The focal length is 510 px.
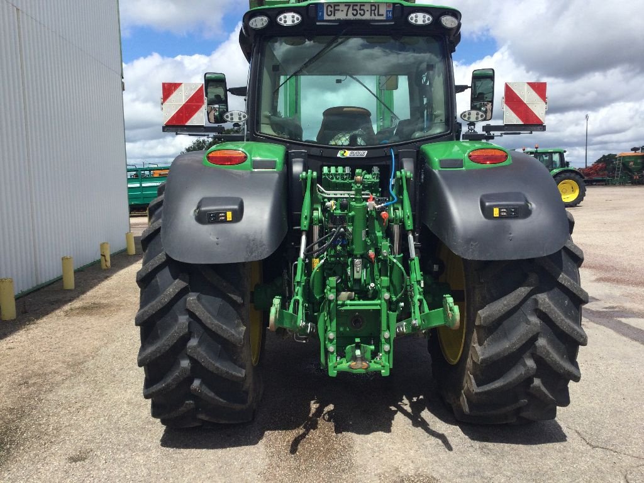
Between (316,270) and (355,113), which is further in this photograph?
(355,113)

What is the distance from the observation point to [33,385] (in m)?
3.90

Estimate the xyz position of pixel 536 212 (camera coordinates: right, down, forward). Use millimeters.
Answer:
(1101, -150, 2645)

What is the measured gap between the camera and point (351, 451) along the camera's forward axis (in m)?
2.81

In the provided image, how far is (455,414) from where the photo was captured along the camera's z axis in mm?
3064

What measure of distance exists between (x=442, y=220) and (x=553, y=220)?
55cm

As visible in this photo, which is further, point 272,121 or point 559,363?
point 272,121

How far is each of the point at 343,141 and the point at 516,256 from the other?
154 cm

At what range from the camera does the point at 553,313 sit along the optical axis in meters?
2.62

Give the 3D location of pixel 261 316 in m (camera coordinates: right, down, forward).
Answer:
(-0.43, 0.53, 3.62)

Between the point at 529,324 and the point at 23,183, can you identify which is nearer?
the point at 529,324

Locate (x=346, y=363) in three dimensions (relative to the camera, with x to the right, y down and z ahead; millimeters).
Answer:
(128, 642, 2715)

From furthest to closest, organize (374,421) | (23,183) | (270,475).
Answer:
(23,183) > (374,421) > (270,475)

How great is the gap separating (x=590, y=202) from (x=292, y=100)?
22152mm

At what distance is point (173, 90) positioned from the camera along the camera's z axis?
5.53 meters

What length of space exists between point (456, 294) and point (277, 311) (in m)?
1.23

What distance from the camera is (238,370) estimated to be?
8.89 ft

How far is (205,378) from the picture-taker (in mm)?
2695

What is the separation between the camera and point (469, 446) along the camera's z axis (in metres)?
2.84

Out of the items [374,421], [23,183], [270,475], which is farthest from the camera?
[23,183]

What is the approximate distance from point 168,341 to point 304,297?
2.58 feet

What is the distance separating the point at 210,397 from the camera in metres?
2.71

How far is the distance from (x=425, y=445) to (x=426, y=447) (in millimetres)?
24
